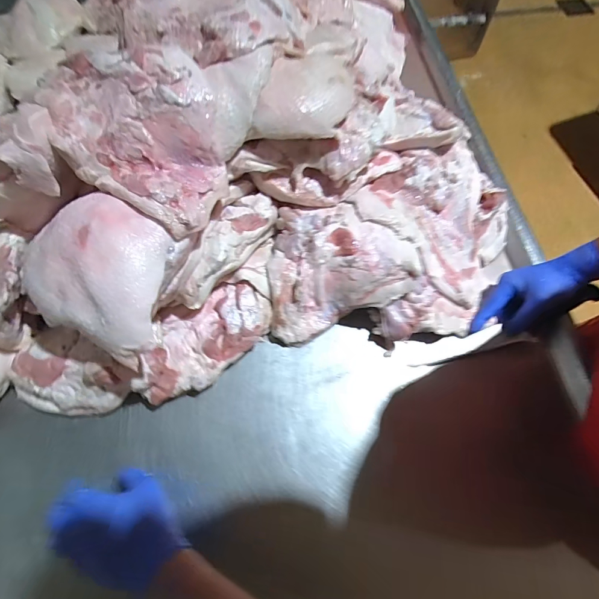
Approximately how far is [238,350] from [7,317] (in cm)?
29.0

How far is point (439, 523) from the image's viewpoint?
1.575 ft

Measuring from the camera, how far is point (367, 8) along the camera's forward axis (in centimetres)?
80.4

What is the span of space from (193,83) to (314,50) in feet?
0.698

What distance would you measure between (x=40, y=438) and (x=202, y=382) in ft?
0.768

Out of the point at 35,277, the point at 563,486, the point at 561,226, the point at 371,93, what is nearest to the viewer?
the point at 35,277

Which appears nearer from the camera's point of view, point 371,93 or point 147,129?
point 147,129

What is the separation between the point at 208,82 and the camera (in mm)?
439

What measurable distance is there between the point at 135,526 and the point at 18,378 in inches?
10.84

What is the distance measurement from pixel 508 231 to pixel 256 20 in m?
0.498

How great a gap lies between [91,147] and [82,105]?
4.6 centimetres

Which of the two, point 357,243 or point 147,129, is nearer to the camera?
point 147,129

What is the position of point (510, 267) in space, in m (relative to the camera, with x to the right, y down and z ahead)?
(0.350, -0.054, 0.601)

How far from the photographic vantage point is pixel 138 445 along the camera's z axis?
1.598ft

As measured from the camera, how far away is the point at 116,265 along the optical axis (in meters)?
0.386

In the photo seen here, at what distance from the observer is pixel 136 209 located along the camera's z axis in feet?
1.350

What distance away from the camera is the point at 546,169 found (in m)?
1.740

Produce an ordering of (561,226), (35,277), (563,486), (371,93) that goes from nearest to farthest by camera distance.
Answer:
1. (35,277)
2. (563,486)
3. (371,93)
4. (561,226)

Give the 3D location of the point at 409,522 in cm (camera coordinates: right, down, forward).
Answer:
(14.8, 30.0, 48.6)

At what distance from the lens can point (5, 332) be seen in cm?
46.1

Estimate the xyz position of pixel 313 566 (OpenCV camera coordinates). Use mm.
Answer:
(18, 341, 462)

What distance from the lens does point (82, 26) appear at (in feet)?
2.704

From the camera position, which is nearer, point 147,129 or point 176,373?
point 147,129
